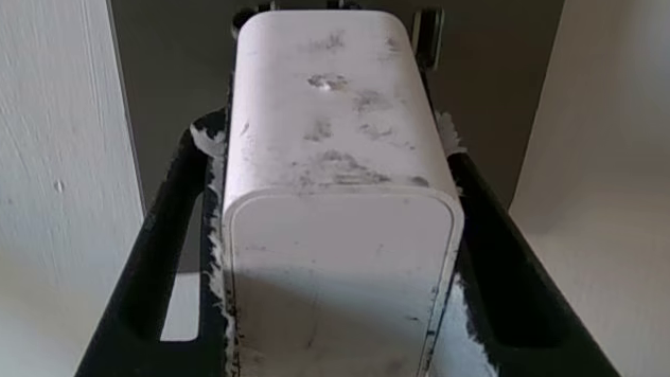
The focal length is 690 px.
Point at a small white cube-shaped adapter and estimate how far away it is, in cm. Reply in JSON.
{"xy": [345, 216], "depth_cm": 8.6}
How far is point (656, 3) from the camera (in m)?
0.141
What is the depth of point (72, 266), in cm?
17.8
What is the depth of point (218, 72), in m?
0.136
